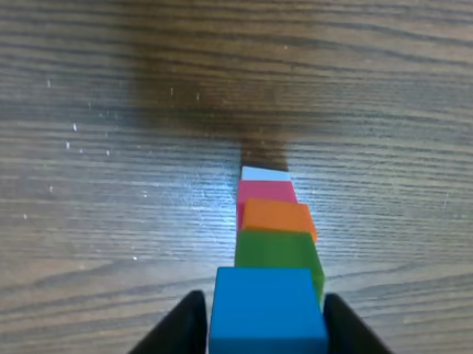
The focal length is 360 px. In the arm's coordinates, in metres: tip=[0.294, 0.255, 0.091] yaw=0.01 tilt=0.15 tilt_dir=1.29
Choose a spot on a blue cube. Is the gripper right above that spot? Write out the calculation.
Blue cube: pixel (266, 342)
Spot straight below the gripper: (262, 311)
Gap right in the image ≈ 0.000 m
Gap up in the image ≈ 0.009 m, after correcting for the viewing angle (in raw pixels, the point is below the landing spot)
Image right, in the arm's axes = (cos(yaw), sin(yaw)) = (cos(0.01), sin(0.01)) = (1.000, 0.010)
Image up, in the arm's axes = (-sin(yaw), cos(yaw)) = (-0.010, 1.000)
Move = gap right × image right + gap up × image up = 0.000 × (1.000, 0.010) + 0.009 × (-0.010, 1.000) = (0.000, 0.009) m
New position = tip + move = (0.294, 0.255) + (0.000, 0.009) = (0.294, 0.264) m
Length of the move = √(0.000² + 0.009²) = 0.009 m
Lined up (within 0.02 m)? 0.009 < 0.02, so yes
